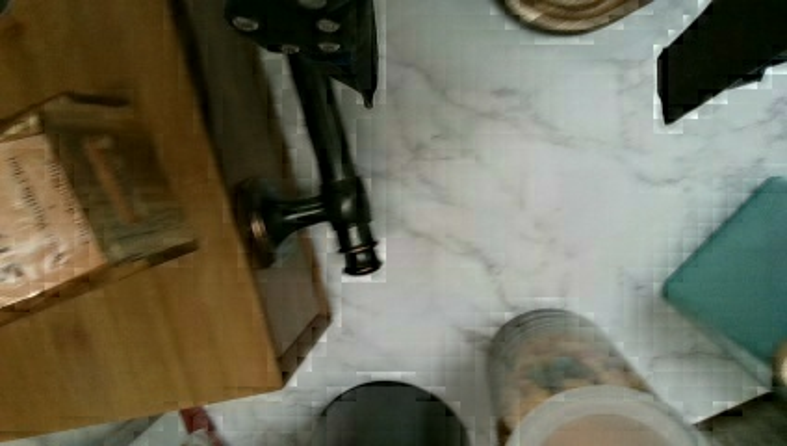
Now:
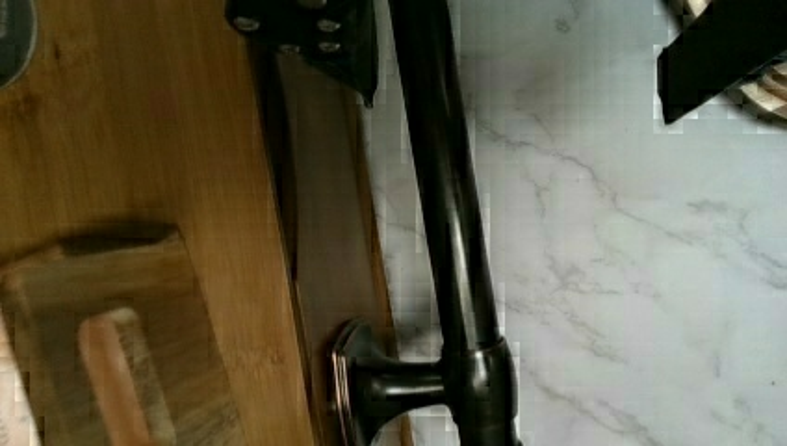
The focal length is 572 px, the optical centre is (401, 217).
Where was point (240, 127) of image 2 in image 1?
[167, 33]
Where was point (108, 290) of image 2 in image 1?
[97, 125]
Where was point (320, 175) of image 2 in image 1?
[226, 75]
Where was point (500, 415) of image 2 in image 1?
[358, 218]
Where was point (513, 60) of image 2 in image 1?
out of view
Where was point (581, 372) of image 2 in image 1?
[432, 217]
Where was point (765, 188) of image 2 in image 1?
[540, 75]
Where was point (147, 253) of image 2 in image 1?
[116, 111]
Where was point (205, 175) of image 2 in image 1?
[147, 66]
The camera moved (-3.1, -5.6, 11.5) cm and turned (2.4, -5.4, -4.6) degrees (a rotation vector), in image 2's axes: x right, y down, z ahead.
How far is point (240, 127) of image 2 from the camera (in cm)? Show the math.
Same point in image 1: (167, 33)
Lens distortion: small
Without the rotation = (167, 33) rotated by (-2.4, 5.4, 4.6) degrees = (244, 49)
Shift in y = 49 − 127 = -78 px
Pixels from centre = 49 − 217 = -168 px
Depth = (focal length × move down − pixels from centre × move ahead) ÷ shift = (572 × (-5.6) − (-168) × 11.5) ÷ (-78) = (-3203.2 − (-1932)) ÷ (-78) = -1271.2 ÷ (-78) = 16.3 cm
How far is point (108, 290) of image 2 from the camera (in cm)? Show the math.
Same point in image 1: (97, 125)
Lens distortion: small
Without the rotation = (97, 125) rotated by (-2.4, 5.4, 4.6) degrees = (172, 132)
Shift in y = 132 − 290 = -158 px
Pixels from centre = 132 − 217 = -85 px
Depth = (focal length × move down − pixels from centre × move ahead) ÷ shift = (572 × (-5.6) − (-85) × 11.5) ÷ (-158) = (-3203.2 − (-977.5)) ÷ (-158) = -2225.7 ÷ (-158) = 14.1 cm
